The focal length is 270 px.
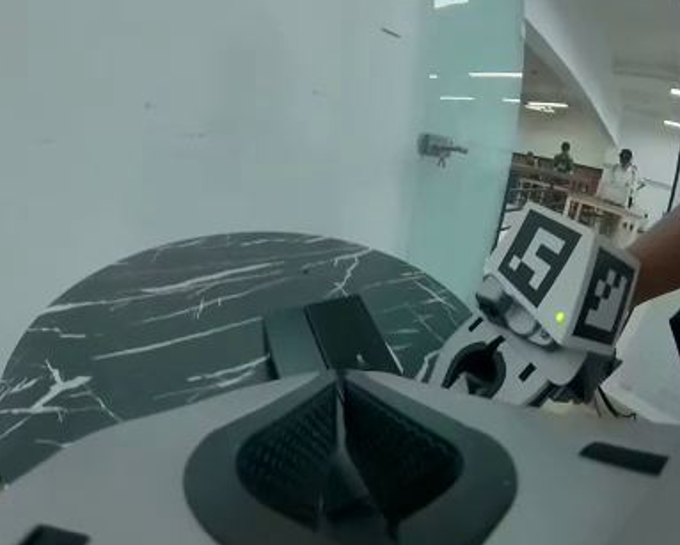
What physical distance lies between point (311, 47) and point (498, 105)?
1.02 m

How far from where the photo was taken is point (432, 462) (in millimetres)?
67

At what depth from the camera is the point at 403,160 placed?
0.98 meters

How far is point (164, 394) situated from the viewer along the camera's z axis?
0.905 feet

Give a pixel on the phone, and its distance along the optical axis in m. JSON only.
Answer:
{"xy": [338, 331], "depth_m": 0.284}

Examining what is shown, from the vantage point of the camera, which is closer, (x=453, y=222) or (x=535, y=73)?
(x=453, y=222)

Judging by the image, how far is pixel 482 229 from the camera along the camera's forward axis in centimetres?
135.7

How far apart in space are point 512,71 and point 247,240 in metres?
1.57

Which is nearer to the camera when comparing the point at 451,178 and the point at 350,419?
the point at 350,419

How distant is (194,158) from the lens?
636 mm

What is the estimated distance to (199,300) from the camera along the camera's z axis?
1.471 ft

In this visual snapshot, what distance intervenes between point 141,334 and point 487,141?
4.951 ft

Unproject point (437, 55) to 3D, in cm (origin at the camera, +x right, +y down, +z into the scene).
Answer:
(40.0, -86.9, 84.6)

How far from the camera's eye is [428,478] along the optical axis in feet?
0.22

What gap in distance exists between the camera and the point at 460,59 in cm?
89.1

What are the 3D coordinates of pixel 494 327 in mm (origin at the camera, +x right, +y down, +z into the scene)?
(122, 46, 196)

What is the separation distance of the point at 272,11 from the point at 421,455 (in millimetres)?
953

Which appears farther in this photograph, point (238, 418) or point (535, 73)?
point (535, 73)
